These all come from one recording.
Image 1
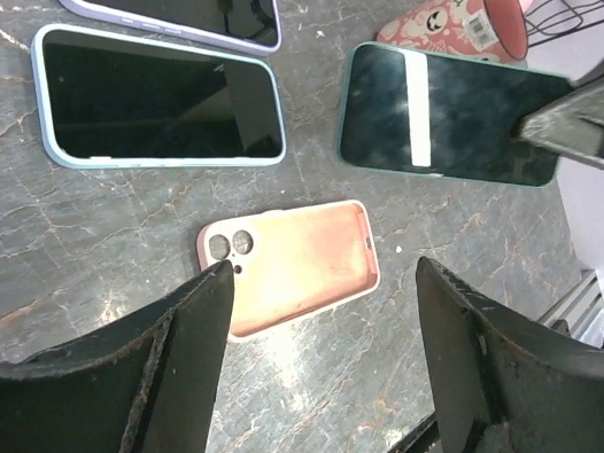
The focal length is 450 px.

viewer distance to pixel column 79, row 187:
241 millimetres
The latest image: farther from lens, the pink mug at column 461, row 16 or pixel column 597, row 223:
pixel column 597, row 223
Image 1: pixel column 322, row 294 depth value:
337 millimetres
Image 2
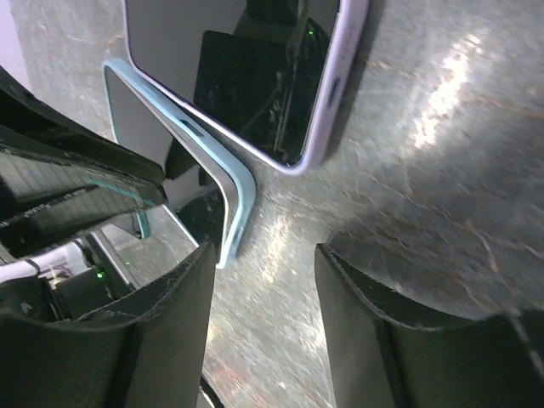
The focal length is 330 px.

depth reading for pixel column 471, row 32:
86 millimetres
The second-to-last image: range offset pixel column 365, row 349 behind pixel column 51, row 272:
133 millimetres
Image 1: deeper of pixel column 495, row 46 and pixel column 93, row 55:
pixel column 495, row 46
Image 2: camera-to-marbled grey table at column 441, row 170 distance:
103 millimetres
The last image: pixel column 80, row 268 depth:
498 millimetres
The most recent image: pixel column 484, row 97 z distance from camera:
89 millimetres
